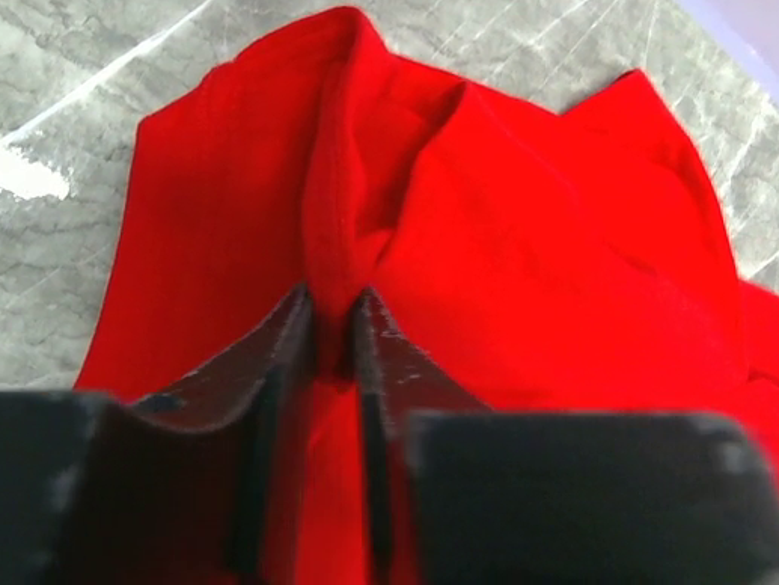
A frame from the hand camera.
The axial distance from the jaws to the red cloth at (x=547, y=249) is 45 millimetres.
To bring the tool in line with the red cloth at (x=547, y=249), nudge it right.
